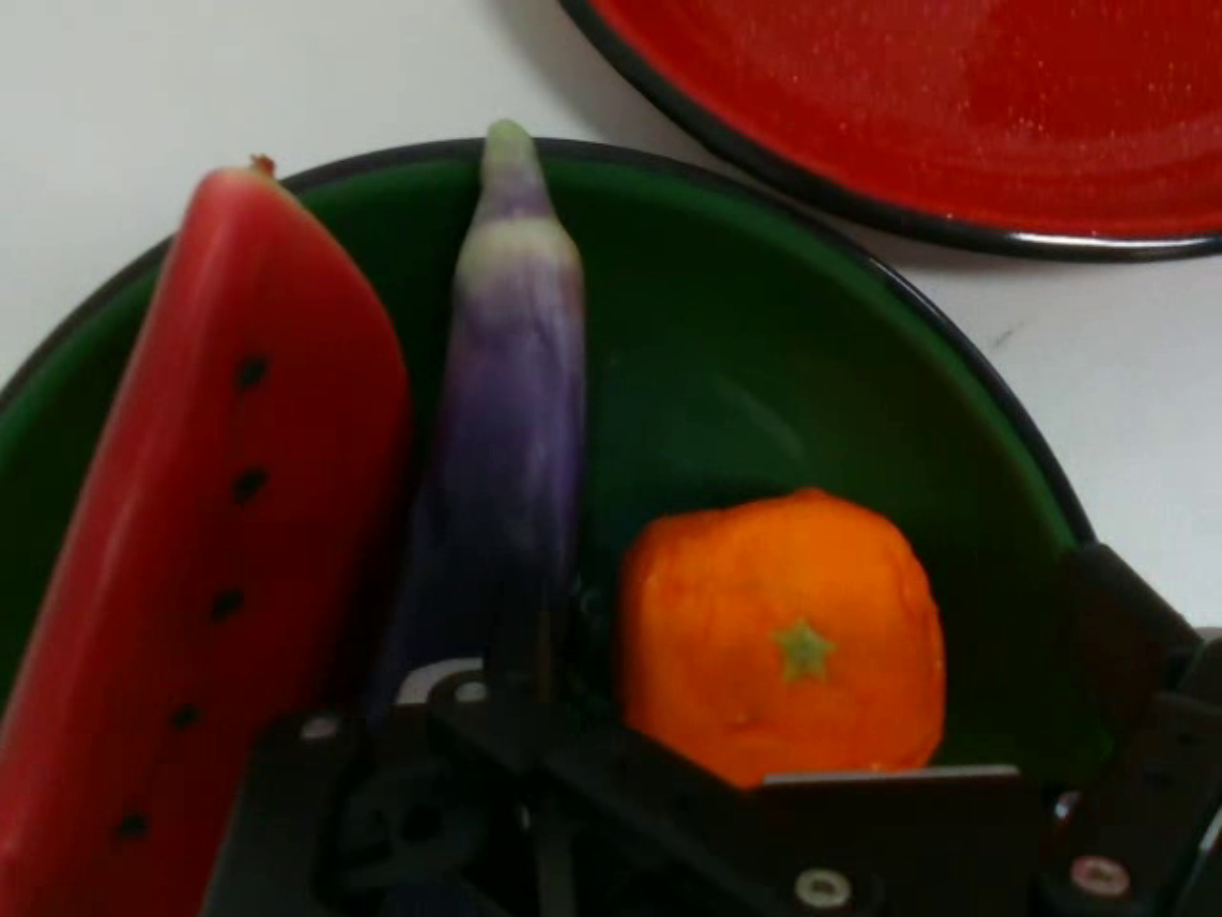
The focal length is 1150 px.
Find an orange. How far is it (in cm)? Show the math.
Pixel: (783, 619)
Opposite edges: (621, 657), (940, 619)
Apparent size = √((940 − 621)² + (657 − 619)²) = 321 px
Actual size ≈ 4.9 cm
Distance = focal length × actual size ÷ apparent size = 1150 × 4.9 ÷ 321 = 17.6 cm
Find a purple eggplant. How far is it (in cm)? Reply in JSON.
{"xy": [506, 423], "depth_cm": 18.9}
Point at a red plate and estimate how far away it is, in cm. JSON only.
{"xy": [955, 98], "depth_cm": 23.3}
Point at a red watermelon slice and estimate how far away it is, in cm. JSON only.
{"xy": [212, 537], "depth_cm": 15.9}
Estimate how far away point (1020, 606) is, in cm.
20.4
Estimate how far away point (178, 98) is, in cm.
24.3
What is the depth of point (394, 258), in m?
0.210
